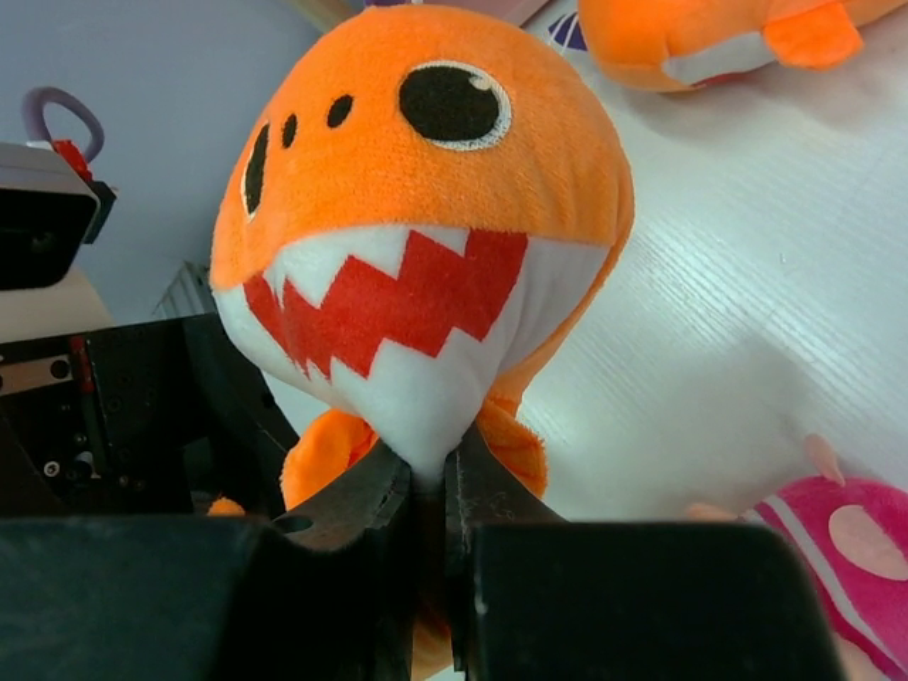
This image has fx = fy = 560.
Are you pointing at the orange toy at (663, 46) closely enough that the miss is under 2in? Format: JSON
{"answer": false}

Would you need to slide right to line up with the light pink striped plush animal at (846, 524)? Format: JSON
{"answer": true}

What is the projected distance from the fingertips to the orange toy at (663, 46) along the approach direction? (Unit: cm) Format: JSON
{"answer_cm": 22.7}

